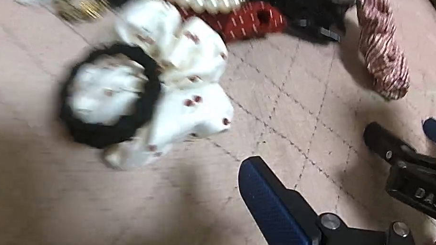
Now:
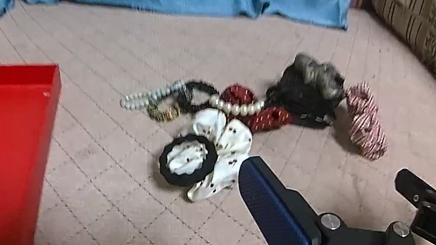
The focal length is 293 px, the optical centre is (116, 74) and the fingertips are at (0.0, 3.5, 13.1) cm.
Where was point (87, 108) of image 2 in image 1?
out of view
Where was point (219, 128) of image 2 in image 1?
[167, 33]
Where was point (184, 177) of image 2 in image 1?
[99, 131]
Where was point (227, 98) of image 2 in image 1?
out of view
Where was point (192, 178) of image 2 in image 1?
[114, 133]
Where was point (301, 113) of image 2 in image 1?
[298, 18]
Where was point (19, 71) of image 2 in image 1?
out of view
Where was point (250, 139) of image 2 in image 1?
[223, 55]
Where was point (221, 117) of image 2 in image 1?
[171, 15]
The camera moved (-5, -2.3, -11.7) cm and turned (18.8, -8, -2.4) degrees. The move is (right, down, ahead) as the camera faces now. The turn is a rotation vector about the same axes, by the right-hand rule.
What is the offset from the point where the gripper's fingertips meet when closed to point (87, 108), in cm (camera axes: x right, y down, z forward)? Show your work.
Match in image 1: out of view, so can't triangulate
Depth ≈ 33.9 cm
Right of the camera = (x - centre x) · depth / focal length = (87 - 116) · 33.9 / 293 = -3.4 cm
Down from the camera = (y - centre y) · depth / focal length = (108 - 74) · 33.9 / 293 = 3.9 cm
Offset = (right, down, depth) - fingertips = (-3.4, 3.9, 33.9) - (0.0, 3.5, 13.1) = (-3.4, 0.4, 20.8) cm
Between the fingers? no
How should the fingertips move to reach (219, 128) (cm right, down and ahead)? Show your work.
Match in image 1: (167, 33)
Lens distortion: small
With the camera's turn undone = (167, 33) rotated by (-18.8, 8, 2.4) degrees = (211, 134)
Parallax in x = 211 - 219 = -8 px, too small to triangulate
Depth ≈ 25.9 cm
Right of the camera ≈ 9.7 cm
Down from the camera ≈ 5.0 cm
Offset = (right, down, depth) - fingertips = (9.7, 5.0, 25.9) - (0.0, 3.5, 13.1) = (9.7, 1.5, 12.8) cm
Between the fingers? no
